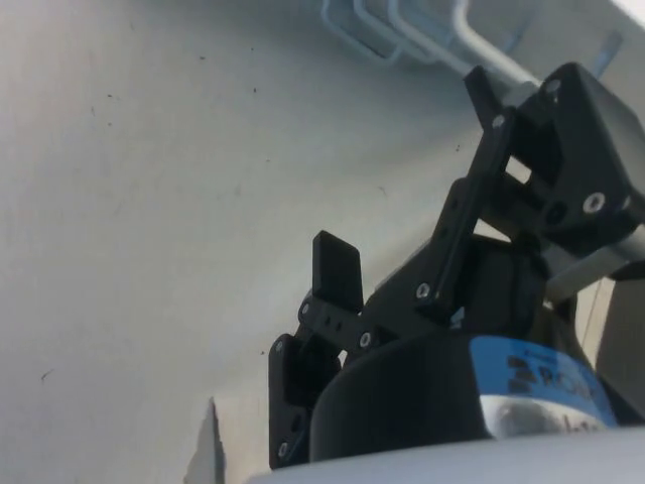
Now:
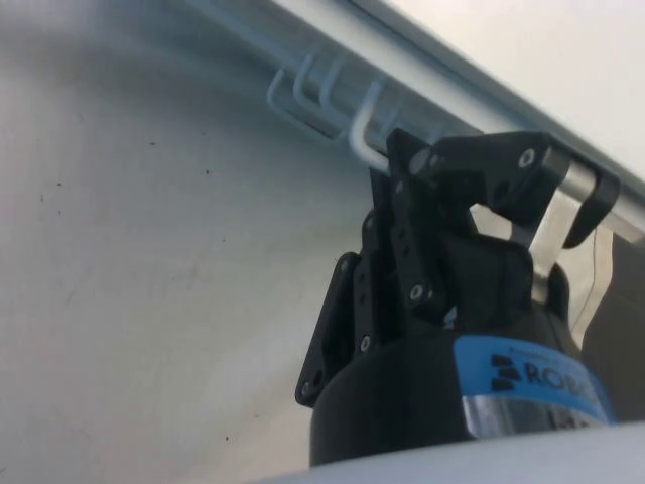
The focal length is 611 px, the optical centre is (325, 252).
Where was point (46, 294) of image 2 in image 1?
[95, 206]
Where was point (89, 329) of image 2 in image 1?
[134, 242]
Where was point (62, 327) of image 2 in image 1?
[109, 238]
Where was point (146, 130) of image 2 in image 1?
[196, 44]
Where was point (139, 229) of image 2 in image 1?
[185, 146]
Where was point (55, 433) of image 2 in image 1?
[101, 339]
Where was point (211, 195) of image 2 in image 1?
[257, 114]
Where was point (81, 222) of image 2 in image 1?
[129, 135]
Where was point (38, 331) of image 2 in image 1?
[86, 241]
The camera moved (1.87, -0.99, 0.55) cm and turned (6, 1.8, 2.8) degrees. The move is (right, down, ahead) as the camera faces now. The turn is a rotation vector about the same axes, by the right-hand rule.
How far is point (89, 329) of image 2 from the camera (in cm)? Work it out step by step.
In image 1: (134, 242)
Lens distortion: small
With the camera's turn undone = (134, 242) rotated by (-6, -1.8, -2.8) degrees = (113, 316)
Parallax in x = 113 - 89 = 24 px
Pixels from centre = 113 - 325 = -212 px
Depth = (focal length * move right - pixels from centre * move ahead) / parallax = (611 * 1.87 - (-212) * 0.55) / 24 = (1142.57 - (-116.6)) / 24 = 1259.17 / 24 = 52.5 cm
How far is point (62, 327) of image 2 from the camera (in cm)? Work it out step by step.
In image 1: (109, 238)
Lens distortion: small
With the camera's turn undone = (109, 238) rotated by (-6, -1.8, -2.8) degrees = (87, 314)
Parallax in x = 87 - 62 = 25 px
Pixels from centre = 87 - 325 = -238 px
Depth = (focal length * move right - pixels from centre * move ahead) / parallax = (611 * 1.87 - (-238) * 0.55) / 25 = (1142.57 - (-130.9)) / 25 = 1273.47 / 25 = 50.9 cm
